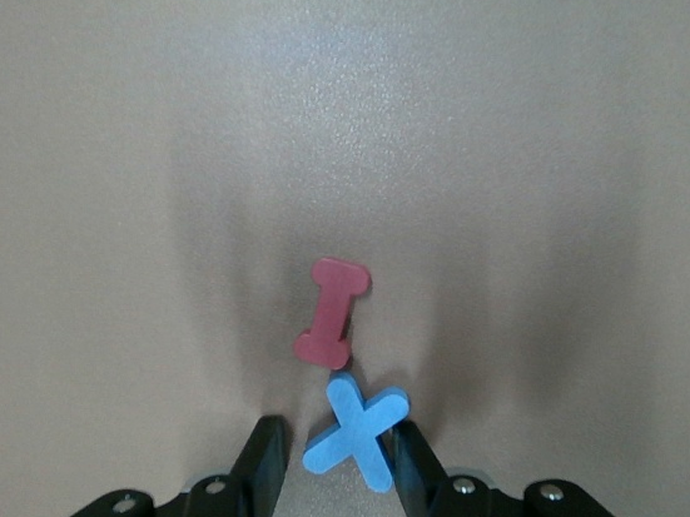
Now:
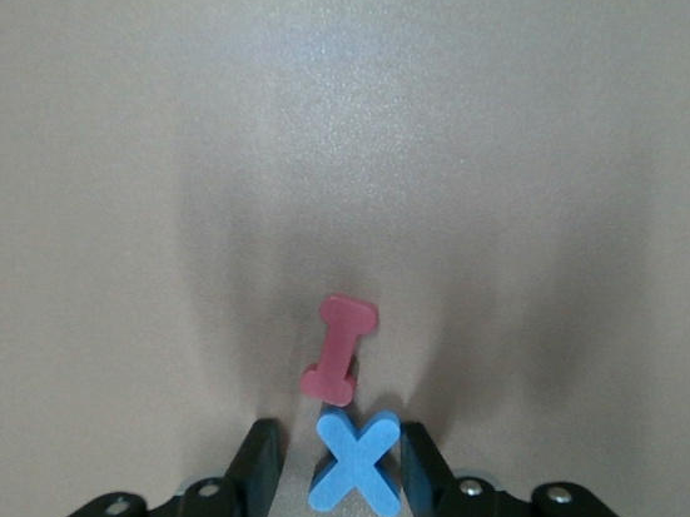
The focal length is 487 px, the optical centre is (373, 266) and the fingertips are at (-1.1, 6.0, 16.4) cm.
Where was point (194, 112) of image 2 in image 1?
[189, 110]
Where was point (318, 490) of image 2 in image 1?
[314, 452]
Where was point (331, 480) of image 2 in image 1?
[329, 444]
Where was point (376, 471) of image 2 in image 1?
[376, 444]
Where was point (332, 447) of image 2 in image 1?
[337, 411]
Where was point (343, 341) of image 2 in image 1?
[336, 302]
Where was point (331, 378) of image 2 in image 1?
[324, 341]
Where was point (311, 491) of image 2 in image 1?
[306, 452]
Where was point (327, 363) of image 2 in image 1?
[320, 326]
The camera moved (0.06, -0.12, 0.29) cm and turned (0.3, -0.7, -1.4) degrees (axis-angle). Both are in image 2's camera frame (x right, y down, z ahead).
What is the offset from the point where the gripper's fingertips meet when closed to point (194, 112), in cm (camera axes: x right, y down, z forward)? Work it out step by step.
In image 1: (189, 110)
Lens distortion: small
With the camera's turn undone = (189, 110) rotated by (-0.3, 0.7, 1.4) degrees = (200, 109)
Shift in x = 200 - 194 = 6 px, too small to triangulate
Estimated depth ≈ 14.6 cm
Right of the camera = (x - centre x) × depth / focal length = (194 - 373) × 14.6 / 487 = -5.4 cm
Down from the camera = (y - centre y) × depth / focal length = (112 - 266) × 14.6 / 487 = -4.6 cm
Offset = (right, down, depth) - fingertips = (-5.4, -4.6, 14.6) - (-1.1, 6.0, 16.4) = (-4.3, -10.6, -1.8) cm
If I closed now, would that point be between the fingertips? no
